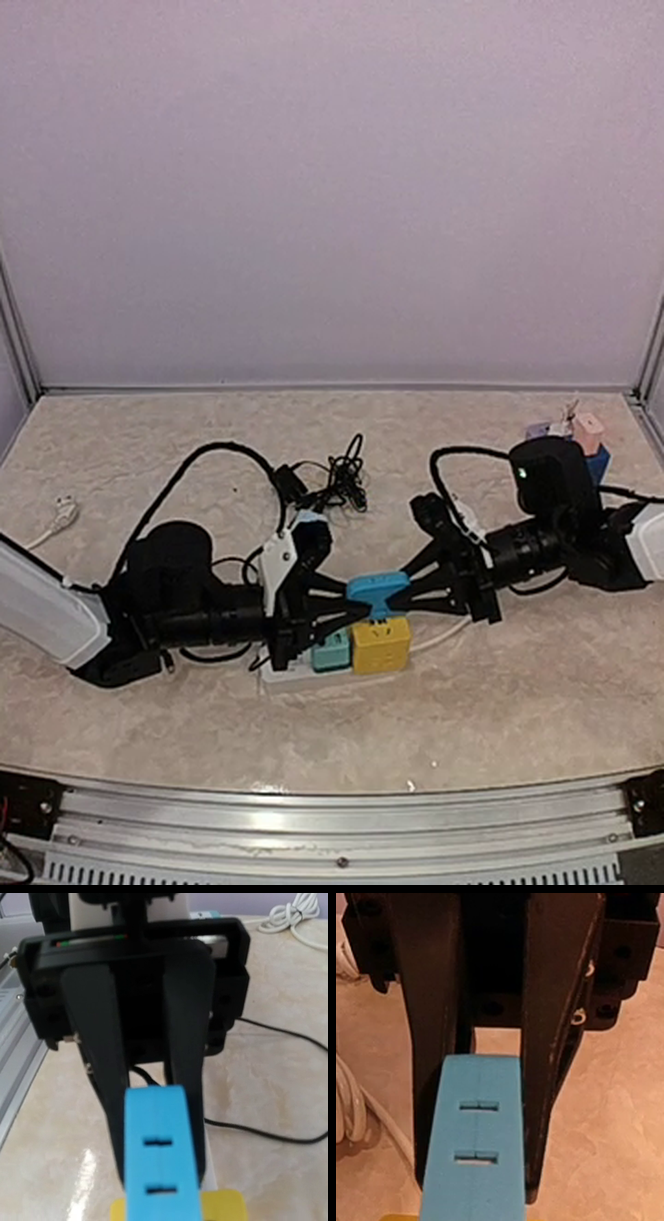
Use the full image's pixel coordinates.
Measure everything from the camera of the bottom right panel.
depth of the point at <508, 1074>: 0.097 metres.
measured depth of the adapter seen at <472, 1214>: 0.072 metres.
the point at <367, 1189> depth value: 0.267 metres.
nearer the camera, the point at <634, 1199> or the point at <354, 896>: The point at <354, 896>.
depth to the point at <572, 944>: 0.114 metres.
straight-line distance the adapter seen at <472, 1214> to the point at <367, 1189>: 0.214 metres.
distance from camera to the point at <598, 1193>: 0.274 metres.
